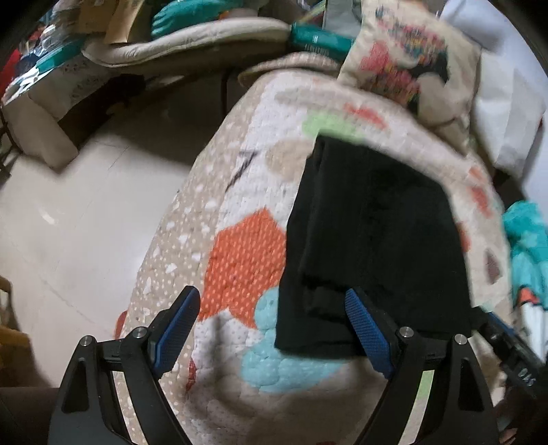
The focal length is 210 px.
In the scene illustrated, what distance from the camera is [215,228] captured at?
180 mm

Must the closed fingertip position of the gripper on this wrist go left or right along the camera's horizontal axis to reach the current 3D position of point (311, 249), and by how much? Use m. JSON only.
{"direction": "right", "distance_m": 0.022}

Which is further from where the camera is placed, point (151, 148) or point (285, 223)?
point (151, 148)

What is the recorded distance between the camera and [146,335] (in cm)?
6.5

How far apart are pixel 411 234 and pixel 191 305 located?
5.91 inches

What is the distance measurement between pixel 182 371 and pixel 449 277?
0.217 m

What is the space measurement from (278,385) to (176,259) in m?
0.133

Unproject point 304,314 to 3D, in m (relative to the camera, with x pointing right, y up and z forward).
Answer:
(0.019, -0.050, 0.118)

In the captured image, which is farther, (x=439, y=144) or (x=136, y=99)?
(x=136, y=99)

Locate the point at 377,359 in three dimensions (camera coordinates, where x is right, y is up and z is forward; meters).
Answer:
(0.043, -0.053, 0.067)

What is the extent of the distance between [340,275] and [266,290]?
0.059 m

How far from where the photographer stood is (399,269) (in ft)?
0.399

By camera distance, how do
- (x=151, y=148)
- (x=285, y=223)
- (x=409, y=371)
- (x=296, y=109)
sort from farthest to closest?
(x=151, y=148), (x=296, y=109), (x=285, y=223), (x=409, y=371)

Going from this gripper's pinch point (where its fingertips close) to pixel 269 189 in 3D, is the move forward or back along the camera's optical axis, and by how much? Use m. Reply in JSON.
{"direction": "forward", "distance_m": 0.068}

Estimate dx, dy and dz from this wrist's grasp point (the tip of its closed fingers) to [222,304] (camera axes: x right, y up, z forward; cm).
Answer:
(-3.7, -2.0, 1.4)

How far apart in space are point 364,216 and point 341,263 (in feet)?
0.111

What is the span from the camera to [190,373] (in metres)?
0.115

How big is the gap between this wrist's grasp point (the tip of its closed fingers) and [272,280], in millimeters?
27

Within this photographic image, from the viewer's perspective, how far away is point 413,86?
294mm

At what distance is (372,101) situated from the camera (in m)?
0.341

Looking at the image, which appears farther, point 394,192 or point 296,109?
point 296,109

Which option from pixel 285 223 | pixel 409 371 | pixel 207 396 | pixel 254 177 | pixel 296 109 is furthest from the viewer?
pixel 296 109

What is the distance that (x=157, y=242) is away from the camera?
199mm

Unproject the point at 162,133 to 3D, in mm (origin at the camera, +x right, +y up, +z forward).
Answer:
(-445, 389, 700)

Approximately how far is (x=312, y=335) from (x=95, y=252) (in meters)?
0.631

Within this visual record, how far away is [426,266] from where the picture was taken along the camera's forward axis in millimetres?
124

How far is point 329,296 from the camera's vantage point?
117mm
